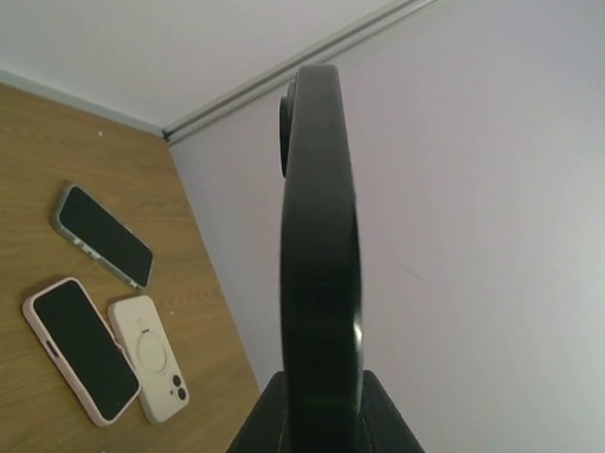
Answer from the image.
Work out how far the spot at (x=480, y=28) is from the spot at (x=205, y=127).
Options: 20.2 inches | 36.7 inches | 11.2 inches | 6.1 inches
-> 20.2 inches
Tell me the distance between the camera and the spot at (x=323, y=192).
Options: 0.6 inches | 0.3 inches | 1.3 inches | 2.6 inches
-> 2.6 inches
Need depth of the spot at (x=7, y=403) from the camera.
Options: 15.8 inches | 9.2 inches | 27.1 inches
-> 15.8 inches
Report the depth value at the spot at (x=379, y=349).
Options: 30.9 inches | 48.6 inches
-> 30.9 inches
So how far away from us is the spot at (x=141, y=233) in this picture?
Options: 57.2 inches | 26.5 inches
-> 26.5 inches
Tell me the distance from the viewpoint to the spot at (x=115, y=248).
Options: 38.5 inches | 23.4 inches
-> 23.4 inches
